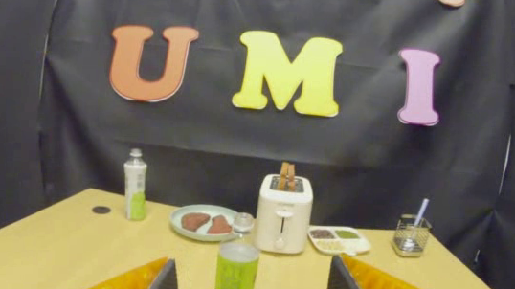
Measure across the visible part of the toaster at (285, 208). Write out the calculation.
Physical size ≈ 12.2 cm
Edges: (258, 205), (311, 212)
Size in pixels = sqrt((311 - 258)^2 + (212 - 205)^2) = 53 px
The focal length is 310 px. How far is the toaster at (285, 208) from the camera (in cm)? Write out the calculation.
Depth = focal length * physical size / size in pixels = 310 * 12.2 / 53 = 71.4 cm
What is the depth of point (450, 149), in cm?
95.6
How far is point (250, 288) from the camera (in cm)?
42.2
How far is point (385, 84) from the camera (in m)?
0.963
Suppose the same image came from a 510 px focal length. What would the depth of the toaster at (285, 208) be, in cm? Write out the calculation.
Depth = focal length * physical size / size in pixels = 510 * 12.2 / 53 = 117.4 cm
